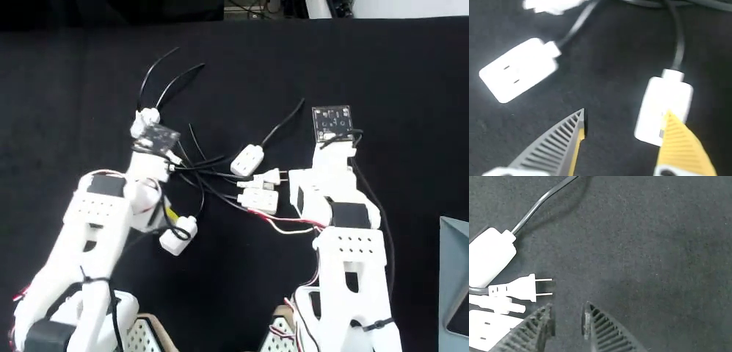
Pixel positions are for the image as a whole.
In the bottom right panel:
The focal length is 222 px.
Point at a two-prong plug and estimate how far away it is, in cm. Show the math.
Position in the image: (520, 288)
Edge pixels: (520, 277), (520, 299)
Span in pixels = 299 - 277 = 22 px
True span ≈ 1.8 cm
Depth = focal length * true span / span in pixels = 222 * 1.8 / 22 = 18.2 cm
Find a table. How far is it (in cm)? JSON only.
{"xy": [654, 241], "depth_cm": 20.9}
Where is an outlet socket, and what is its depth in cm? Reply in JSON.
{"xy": [484, 258], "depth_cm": 18.2}
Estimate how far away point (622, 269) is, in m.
0.204
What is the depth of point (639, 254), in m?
0.207
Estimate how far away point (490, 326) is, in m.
0.174
